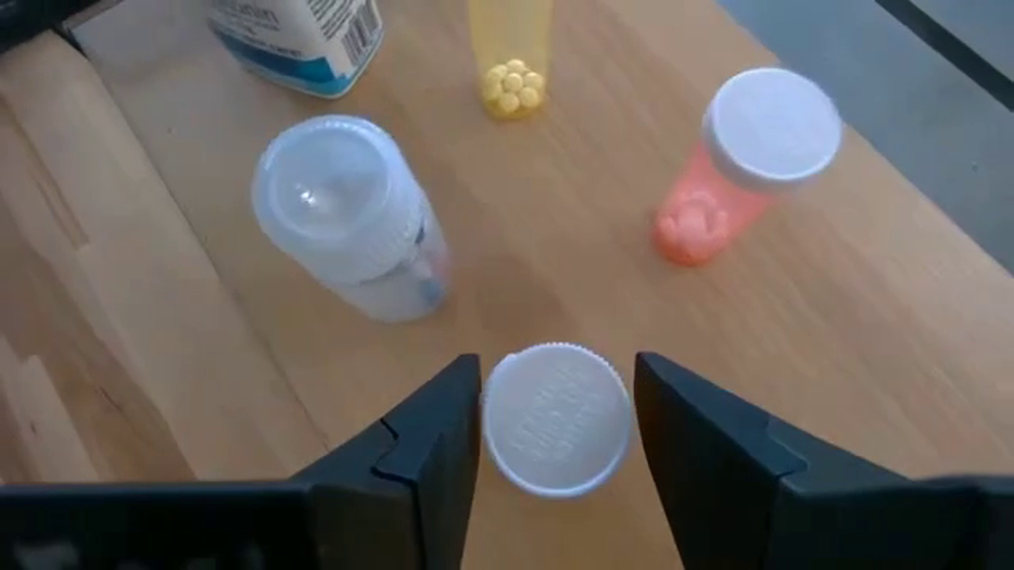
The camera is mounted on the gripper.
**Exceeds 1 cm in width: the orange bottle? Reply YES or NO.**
YES

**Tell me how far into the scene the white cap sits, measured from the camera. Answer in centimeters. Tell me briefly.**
Roughly 10.1 cm from the viewpoint.

